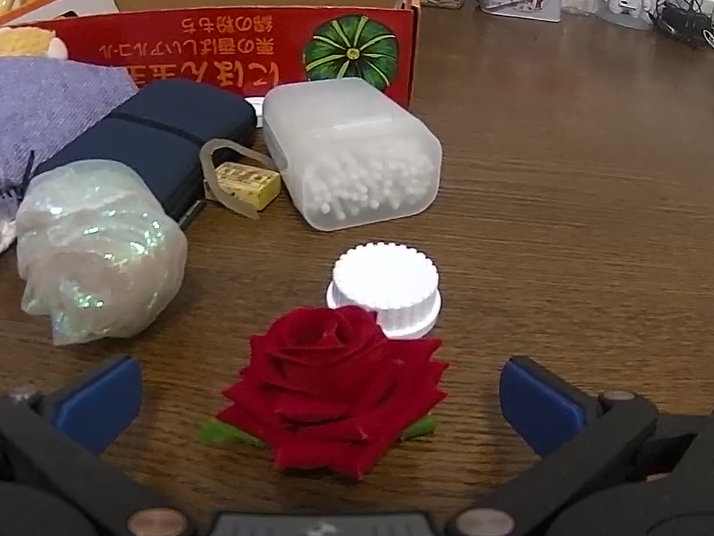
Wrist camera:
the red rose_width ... 5 cm
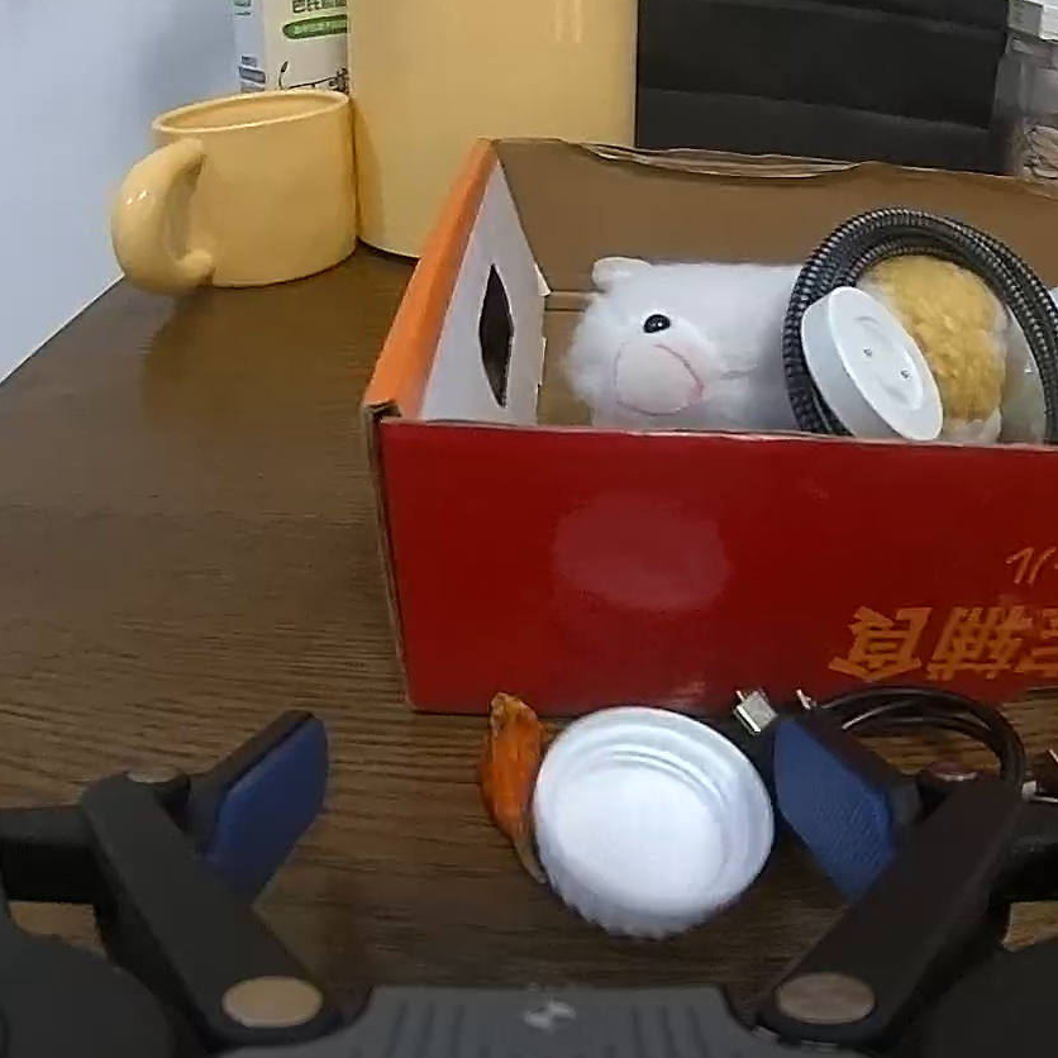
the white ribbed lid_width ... 4 cm
